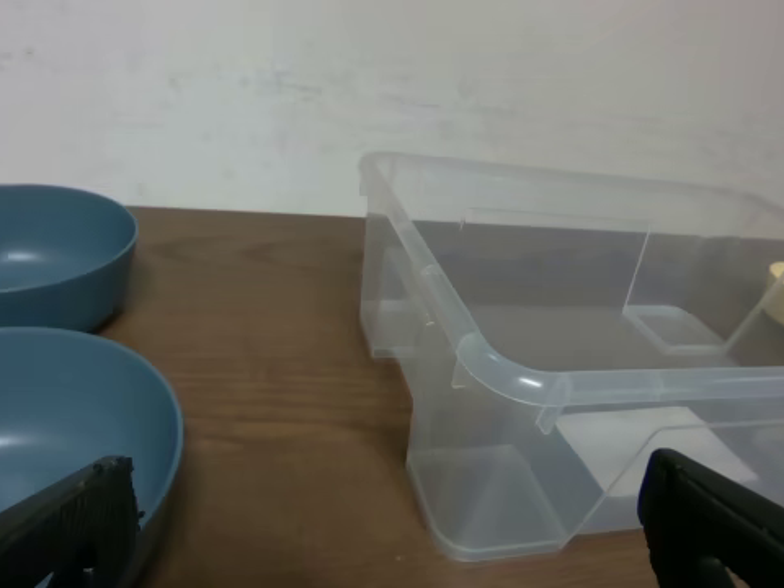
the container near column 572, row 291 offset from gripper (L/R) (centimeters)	right by 18
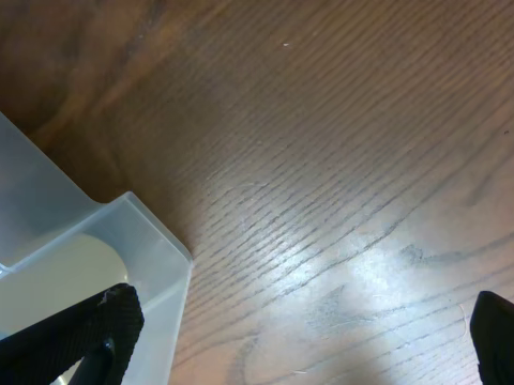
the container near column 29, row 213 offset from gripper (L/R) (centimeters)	left by 17
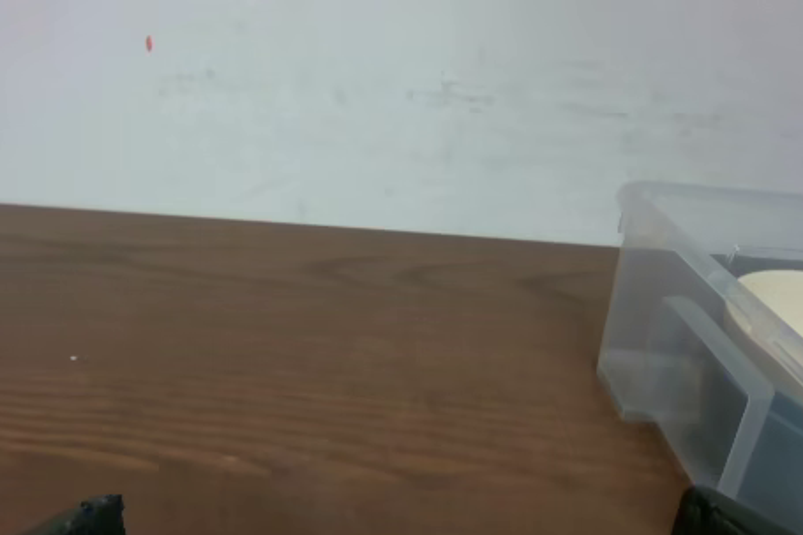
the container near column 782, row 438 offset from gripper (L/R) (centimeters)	right by 17
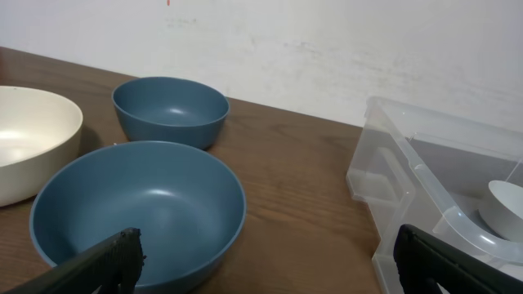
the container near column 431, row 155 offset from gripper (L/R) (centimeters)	right by 27
